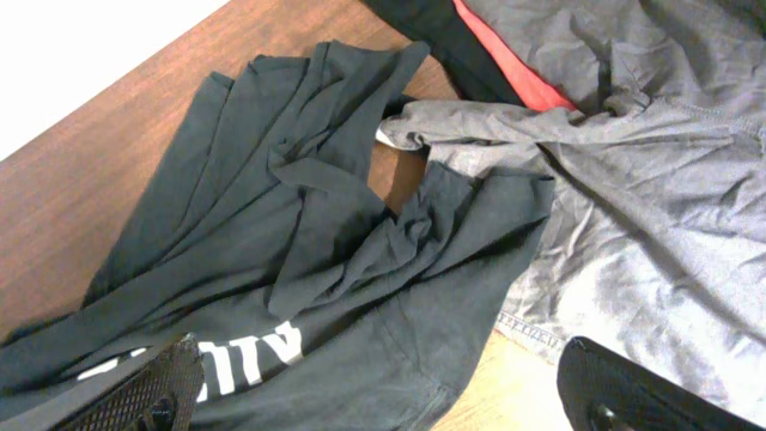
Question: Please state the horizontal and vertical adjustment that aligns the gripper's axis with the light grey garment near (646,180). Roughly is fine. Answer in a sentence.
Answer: The alignment correction needed for the light grey garment near (646,180) in the gripper's own frame is 216mm to the right and 34mm down.

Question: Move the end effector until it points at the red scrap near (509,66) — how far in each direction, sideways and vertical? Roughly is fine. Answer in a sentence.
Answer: It needs 127mm to the right and 45mm up.

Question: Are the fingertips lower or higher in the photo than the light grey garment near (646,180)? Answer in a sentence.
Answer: The fingertips are lower in the photo.

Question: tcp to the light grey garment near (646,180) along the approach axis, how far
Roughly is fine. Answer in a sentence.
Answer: The light grey garment near (646,180) is 226mm ahead.

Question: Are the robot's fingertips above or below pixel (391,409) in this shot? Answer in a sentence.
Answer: The robot's fingertips appear above pixel (391,409) in the shot.

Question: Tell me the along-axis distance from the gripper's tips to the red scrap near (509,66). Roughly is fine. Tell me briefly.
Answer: Looks like 342mm.

